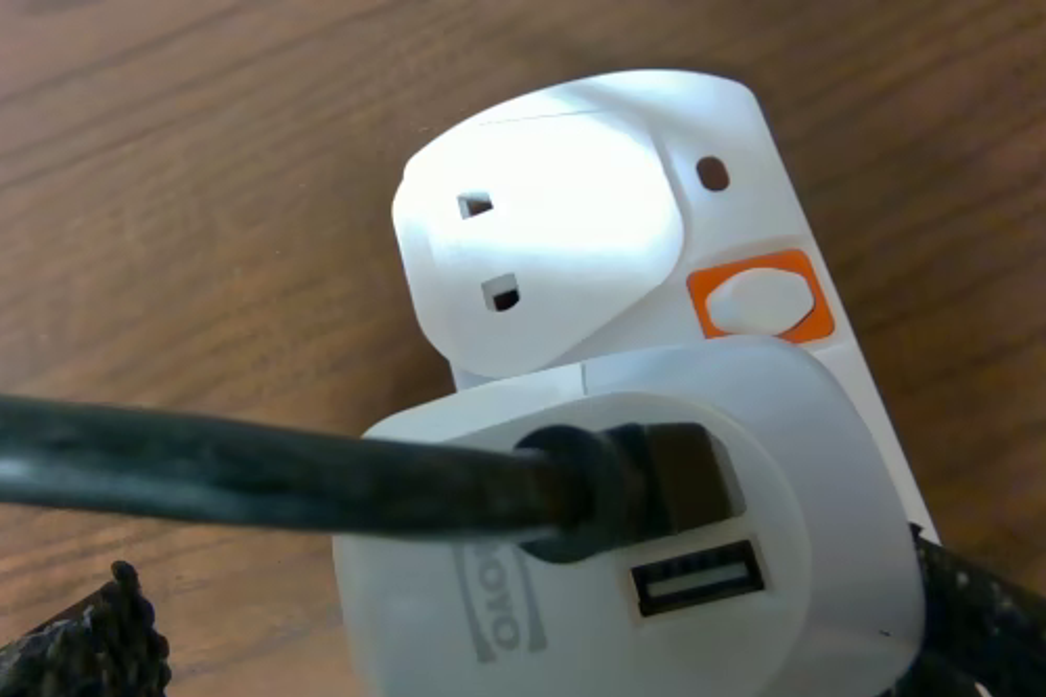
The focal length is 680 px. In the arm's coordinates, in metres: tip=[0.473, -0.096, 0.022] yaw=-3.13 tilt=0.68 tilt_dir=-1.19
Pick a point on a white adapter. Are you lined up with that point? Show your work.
White adapter: pixel (622, 566)
Spot straight below the gripper: (469, 622)
Offset right in the picture ≈ 0.023 m
Offset up in the picture ≈ 0.009 m
Picture right, in the arm's axes = (cos(yaw), sin(yaw)) = (cos(-3.13), sin(-3.13)) = (-1.000, -0.012)
Picture up, in the arm's axes = (-sin(yaw), cos(yaw)) = (0.012, -1.000)
Move = offset right · picture right + offset up · picture up = 0.023 · (-1.000, -0.012) + 0.009 · (0.012, -1.000) = (-0.023, -0.009) m
Target = tip + move = (0.473, -0.096) + (-0.023, -0.009) = (0.450, -0.105) m
Length of the move = √((-0.023)² + (-0.009)²) = 0.025 m
Lined up (within 0.02 m)? 0.025 ≥ 0.02, so no
